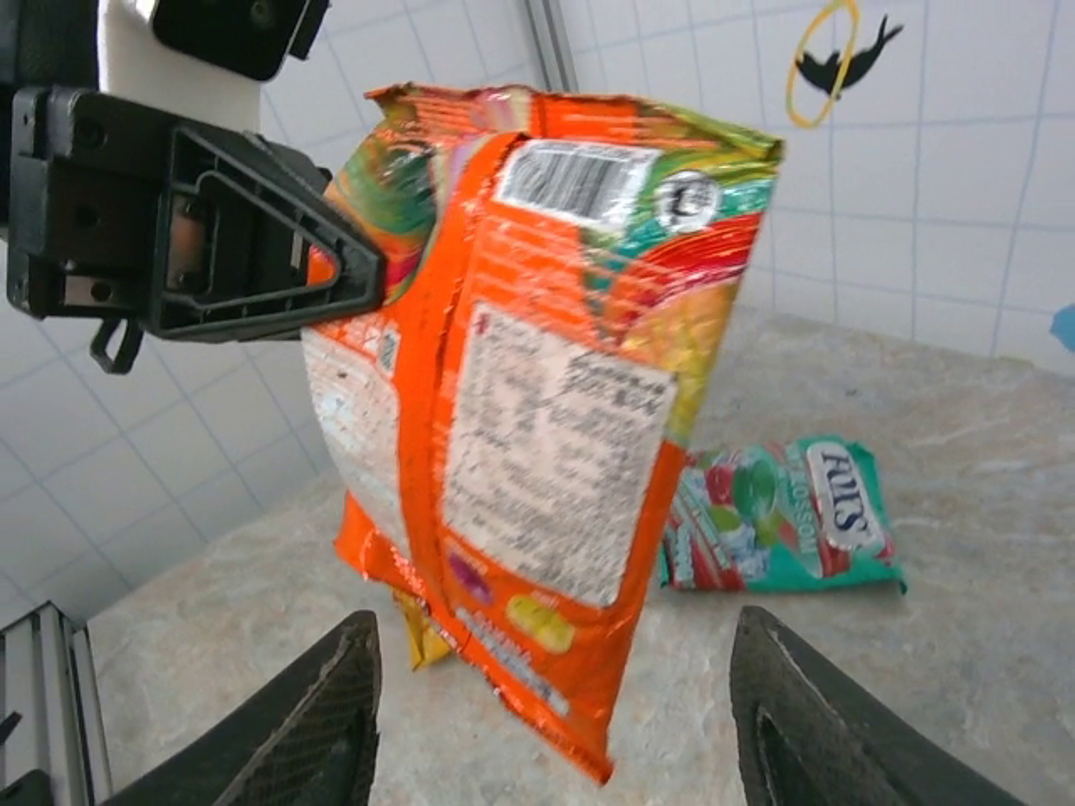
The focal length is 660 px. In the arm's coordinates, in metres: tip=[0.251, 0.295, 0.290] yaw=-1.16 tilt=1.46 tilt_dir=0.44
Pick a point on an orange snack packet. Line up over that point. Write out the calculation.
Orange snack packet: at (538, 422)
Where the gripper would land: below the image
Offset right in the image ≈ -0.003 m
Offset up in the image ≈ 0.055 m
Image right, in the arm's axes = (cos(yaw), sin(yaw)) = (cos(-1.16), sin(-1.16)) = (0.399, -0.917)
Image up, in the arm's axes = (-sin(yaw), cos(yaw)) = (0.917, 0.399)
Move = offset right * image right + offset up * image up = -0.003 * (0.399, -0.917) + 0.055 * (0.917, 0.399) = (0.049, 0.025) m
New position = tip + move = (0.251, 0.295) + (0.049, 0.025) = (0.300, 0.320) m
Length of the move = sqrt(0.049^2 + 0.025^2) = 0.055 m
Lined up to begin with (within 0.02 m)? 0.055 >= 0.02, so no
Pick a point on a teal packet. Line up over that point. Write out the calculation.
Teal packet: at (790, 512)
Where the gripper would land: below the image
Offset right in the image ≈ 0.093 m
Offset up in the image ≈ 0.268 m
Image right, in the arm's axes = (cos(yaw), sin(yaw)) = (cos(-1.16), sin(-1.16)) = (0.399, -0.917)
Image up, in the arm's axes = (-sin(yaw), cos(yaw)) = (0.917, 0.399)
Move = offset right * image right + offset up * image up = 0.093 * (0.399, -0.917) + 0.268 * (0.917, 0.399) = (0.283, 0.022) m
New position = tip + move = (0.251, 0.295) + (0.283, 0.022) = (0.534, 0.317) m
Length of the move = sqrt(0.283^2 + 0.022^2) = 0.284 m
Lined up to begin with (within 0.02 m)? 0.284 >= 0.02, so no
